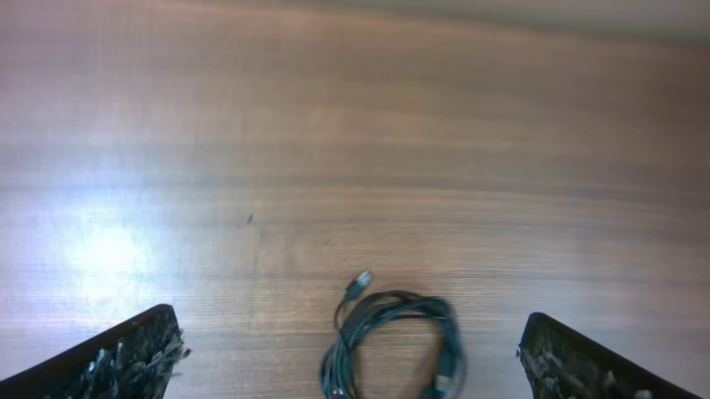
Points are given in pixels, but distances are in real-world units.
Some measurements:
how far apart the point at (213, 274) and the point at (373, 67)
Roughly 29.7 cm.
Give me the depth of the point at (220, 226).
Roughly 36.8 cm.
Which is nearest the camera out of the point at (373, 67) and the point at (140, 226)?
The point at (140, 226).
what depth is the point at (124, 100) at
Roughly 38.6 cm.
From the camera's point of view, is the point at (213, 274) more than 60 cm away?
No.
